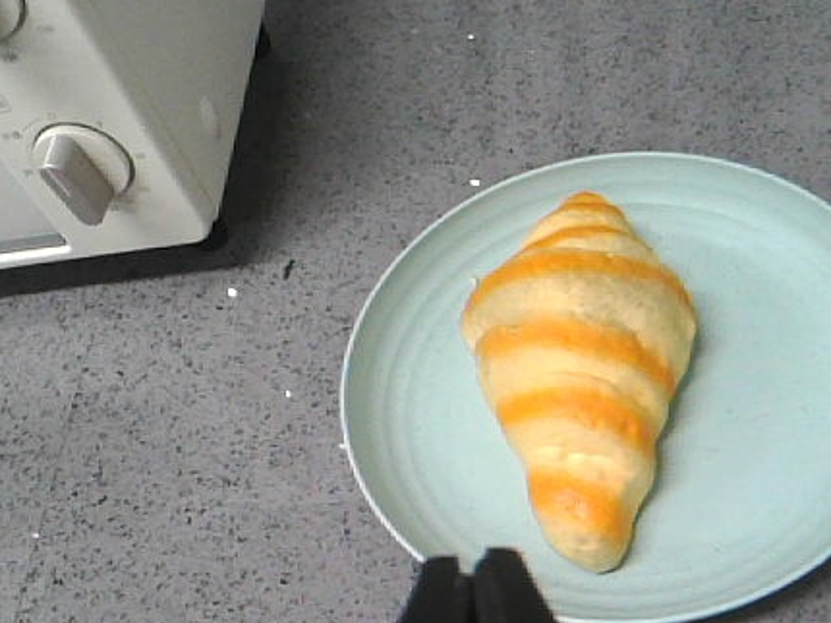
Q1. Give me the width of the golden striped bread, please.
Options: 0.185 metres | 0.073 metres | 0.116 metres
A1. 0.073 metres

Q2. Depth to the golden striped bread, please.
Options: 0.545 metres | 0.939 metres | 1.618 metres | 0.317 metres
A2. 0.317 metres

